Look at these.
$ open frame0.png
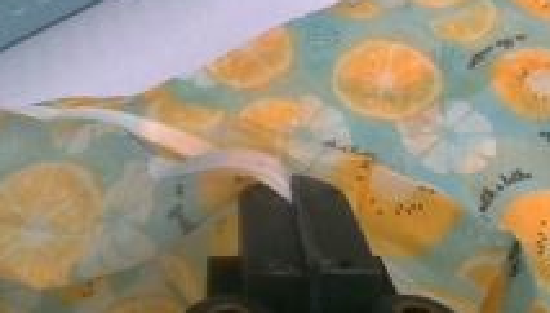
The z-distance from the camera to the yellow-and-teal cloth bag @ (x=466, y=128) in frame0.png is 25.5cm.
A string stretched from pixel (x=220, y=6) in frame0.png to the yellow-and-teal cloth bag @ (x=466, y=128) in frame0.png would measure 15.2cm.
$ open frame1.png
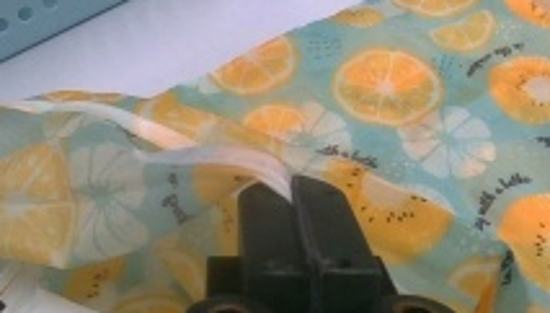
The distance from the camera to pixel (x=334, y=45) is 29.8cm.
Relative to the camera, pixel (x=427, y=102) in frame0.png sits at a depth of 26.6cm.
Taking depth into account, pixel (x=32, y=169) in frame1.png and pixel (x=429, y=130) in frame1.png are 17.2cm apart.
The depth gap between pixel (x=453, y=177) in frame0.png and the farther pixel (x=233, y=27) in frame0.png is 7.2cm.
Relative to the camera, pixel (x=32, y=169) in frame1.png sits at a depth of 16.8cm.
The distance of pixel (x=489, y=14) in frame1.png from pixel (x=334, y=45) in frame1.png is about 8.1cm.
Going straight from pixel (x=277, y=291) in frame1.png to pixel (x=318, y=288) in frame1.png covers 0.6cm.
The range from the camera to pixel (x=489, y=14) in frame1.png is 30.2cm.
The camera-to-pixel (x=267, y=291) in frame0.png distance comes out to 8.1cm.
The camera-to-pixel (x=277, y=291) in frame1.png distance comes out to 7.9cm.
